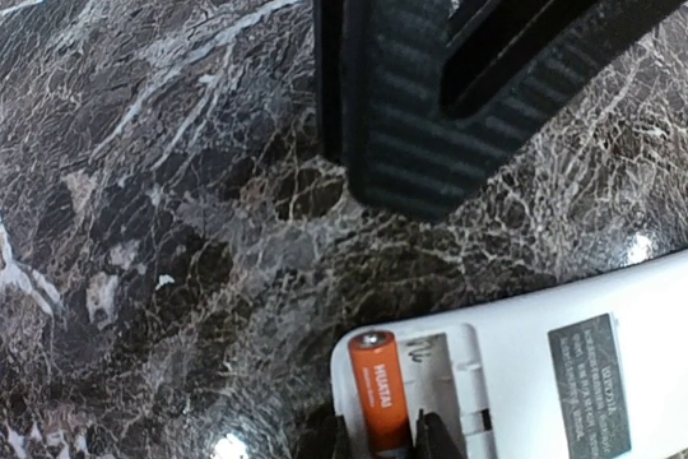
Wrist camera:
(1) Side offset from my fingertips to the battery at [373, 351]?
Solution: Left 0.2cm
